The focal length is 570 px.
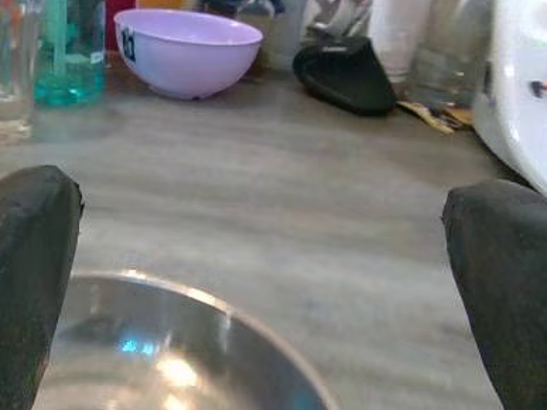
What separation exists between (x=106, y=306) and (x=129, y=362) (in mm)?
22

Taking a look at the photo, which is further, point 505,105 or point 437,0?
point 437,0

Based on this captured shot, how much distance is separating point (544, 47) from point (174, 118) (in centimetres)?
27.8

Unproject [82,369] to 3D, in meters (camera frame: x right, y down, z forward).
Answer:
(-0.067, 0.058, 0.197)

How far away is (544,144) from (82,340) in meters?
0.32

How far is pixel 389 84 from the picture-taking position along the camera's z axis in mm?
579

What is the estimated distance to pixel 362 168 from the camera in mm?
445

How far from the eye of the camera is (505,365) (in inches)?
3.41

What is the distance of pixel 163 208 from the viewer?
33.5 centimetres

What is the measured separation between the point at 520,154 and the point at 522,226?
338mm

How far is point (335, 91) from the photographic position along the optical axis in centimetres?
56.9

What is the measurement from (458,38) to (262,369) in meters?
0.52

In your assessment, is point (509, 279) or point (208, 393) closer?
point (509, 279)

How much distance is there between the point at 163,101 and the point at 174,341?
0.34 m

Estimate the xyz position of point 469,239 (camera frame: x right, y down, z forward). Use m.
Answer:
(0.032, 0.005, 0.098)

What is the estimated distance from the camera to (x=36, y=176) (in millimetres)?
87

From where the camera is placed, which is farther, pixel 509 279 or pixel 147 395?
pixel 147 395

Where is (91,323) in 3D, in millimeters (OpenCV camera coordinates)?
(-66, 43, 204)

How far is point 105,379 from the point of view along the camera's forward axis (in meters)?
0.20

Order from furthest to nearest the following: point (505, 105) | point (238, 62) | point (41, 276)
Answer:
1. point (238, 62)
2. point (505, 105)
3. point (41, 276)

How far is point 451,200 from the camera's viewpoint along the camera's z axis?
0.349 ft

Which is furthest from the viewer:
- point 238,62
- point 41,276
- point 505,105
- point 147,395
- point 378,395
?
point 238,62

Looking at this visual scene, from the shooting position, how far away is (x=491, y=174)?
48.3cm
